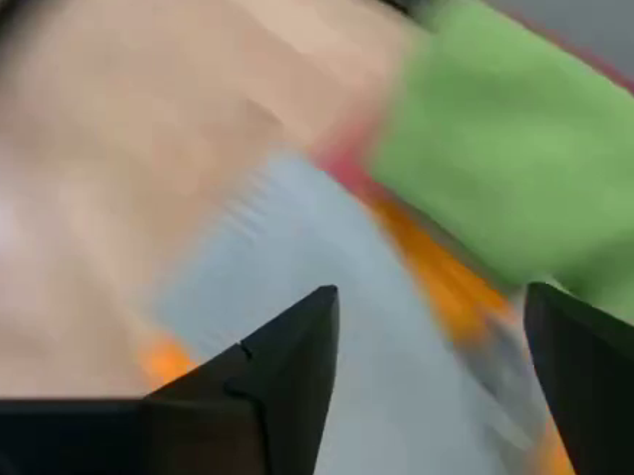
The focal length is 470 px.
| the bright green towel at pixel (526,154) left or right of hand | Right |
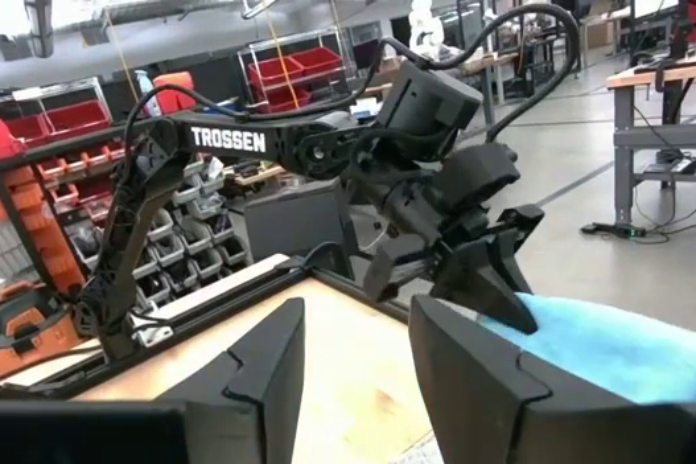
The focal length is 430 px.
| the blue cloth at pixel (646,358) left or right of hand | Right |
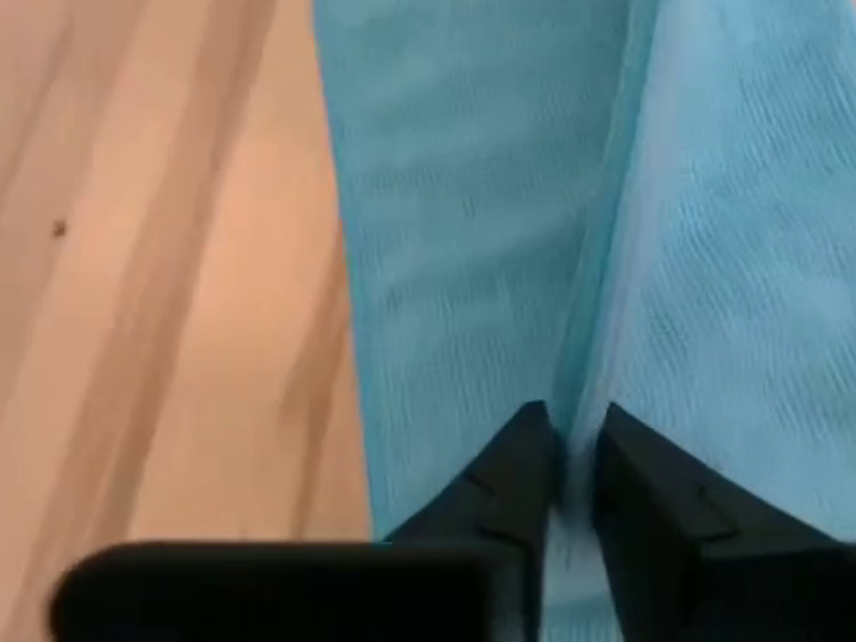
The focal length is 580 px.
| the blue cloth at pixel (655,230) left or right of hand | Right |
